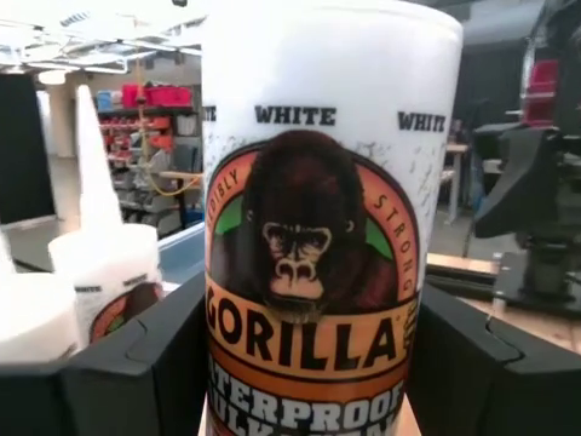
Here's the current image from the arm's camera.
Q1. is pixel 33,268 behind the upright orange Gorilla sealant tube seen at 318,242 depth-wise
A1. yep

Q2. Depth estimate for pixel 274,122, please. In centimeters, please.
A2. 5.9

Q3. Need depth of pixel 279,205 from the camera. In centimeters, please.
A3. 6.1

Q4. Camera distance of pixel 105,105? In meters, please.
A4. 2.997

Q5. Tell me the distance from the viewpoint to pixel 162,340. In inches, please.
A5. 2.5

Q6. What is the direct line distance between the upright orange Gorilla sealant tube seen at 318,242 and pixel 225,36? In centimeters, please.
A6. 3.5

